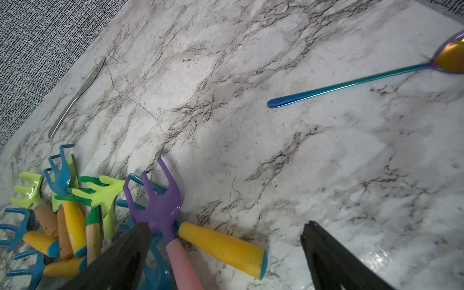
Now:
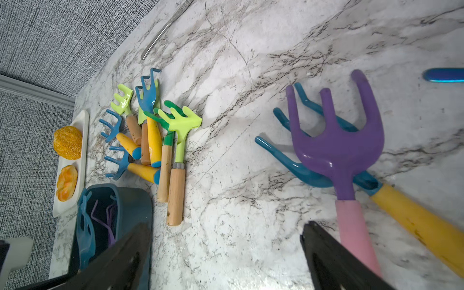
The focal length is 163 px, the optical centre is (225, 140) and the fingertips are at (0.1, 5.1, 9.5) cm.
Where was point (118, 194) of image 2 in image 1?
out of view
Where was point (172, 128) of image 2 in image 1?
[96, 202]
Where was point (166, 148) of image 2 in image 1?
[91, 227]
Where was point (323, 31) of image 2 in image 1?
[205, 86]
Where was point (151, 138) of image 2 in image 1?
[70, 223]
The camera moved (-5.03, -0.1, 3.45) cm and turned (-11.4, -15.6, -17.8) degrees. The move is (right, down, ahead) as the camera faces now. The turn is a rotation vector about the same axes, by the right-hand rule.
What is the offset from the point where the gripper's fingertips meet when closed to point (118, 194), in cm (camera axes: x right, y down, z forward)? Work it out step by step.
In image 1: out of view, so can't triangulate
Estimated depth: about 27.0 cm
Right of the camera: about -17.7 cm
Down from the camera: about 8.4 cm
Offset = (right, down, depth) - fingertips = (-17.7, 8.4, 27.0) - (0.1, 5.1, 9.5) = (-17.8, 3.3, 17.5) cm
Between the fingers? no
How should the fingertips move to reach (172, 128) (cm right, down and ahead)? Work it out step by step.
In image 1: (96, 202)
Lens distortion: small
With the camera's turn undone = (96, 202) rotated by (11.4, 15.6, 17.8) degrees = (153, 133)
Disparity in x = 153 - 172 = -19 px
Pixels from centre = 153 - 225 = -72 px
Depth = (focal length * move right - pixels from centre * move ahead) / disparity = (163 * (-5.03) - (-72) * 3.45) / (-19) = (-819.89 - (-248.4)) / (-19) = -571.49 / (-19) = 30.1 cm
Right of the camera = (x - centre x) * depth / focal length = (172 - 225) * 30.1 / 163 = -9.8 cm
Down from the camera = (y - centre y) * depth / focal length = (128 - 140) * 30.1 / 163 = -2.2 cm
Offset = (right, down, depth) - fingertips = (-9.8, -2.2, 30.1) - (0.1, 5.1, 9.5) = (-9.9, -7.3, 20.6) cm
Between the fingers? no
